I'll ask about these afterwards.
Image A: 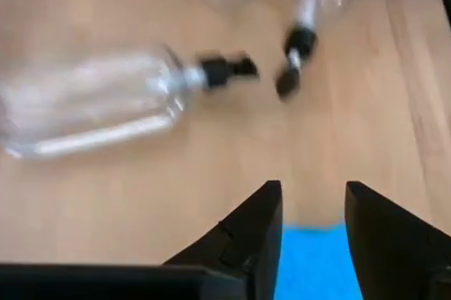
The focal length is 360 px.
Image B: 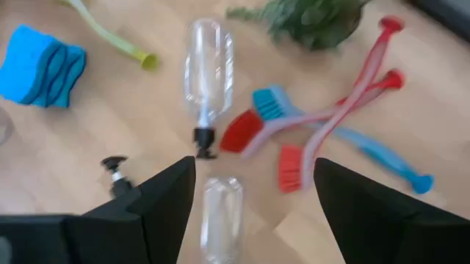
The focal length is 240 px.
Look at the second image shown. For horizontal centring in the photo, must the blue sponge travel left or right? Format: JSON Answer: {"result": "right"}
